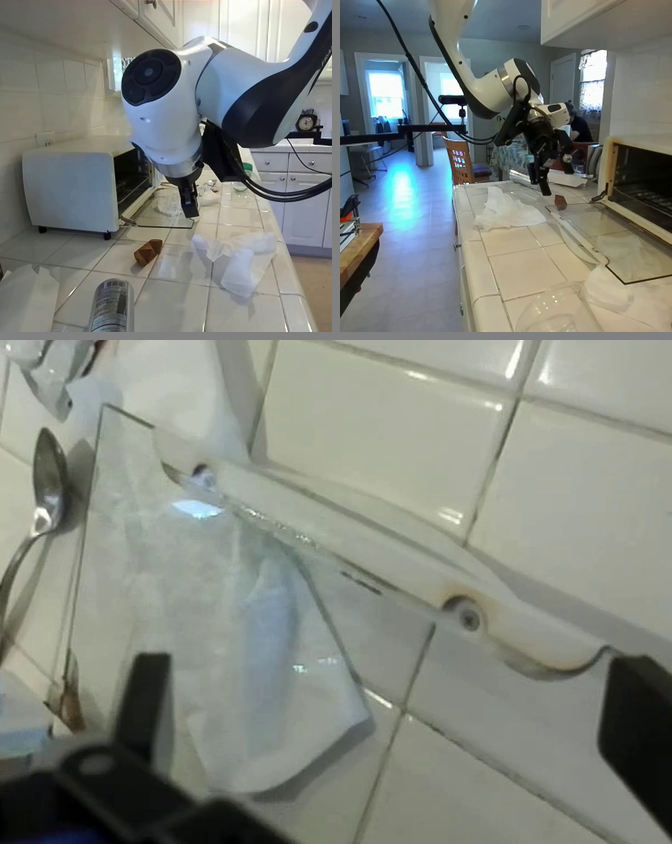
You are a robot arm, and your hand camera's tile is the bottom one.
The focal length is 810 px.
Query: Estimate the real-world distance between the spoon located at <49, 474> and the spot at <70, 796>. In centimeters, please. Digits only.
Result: 35.0
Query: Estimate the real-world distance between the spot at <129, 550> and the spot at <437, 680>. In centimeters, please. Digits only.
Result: 17.4
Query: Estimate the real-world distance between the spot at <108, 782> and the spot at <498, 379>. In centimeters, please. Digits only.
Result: 20.2
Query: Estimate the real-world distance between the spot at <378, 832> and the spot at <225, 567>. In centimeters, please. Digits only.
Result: 11.8
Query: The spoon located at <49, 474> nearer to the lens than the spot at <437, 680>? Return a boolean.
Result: False
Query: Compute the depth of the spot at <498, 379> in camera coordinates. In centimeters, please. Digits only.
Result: 26.6
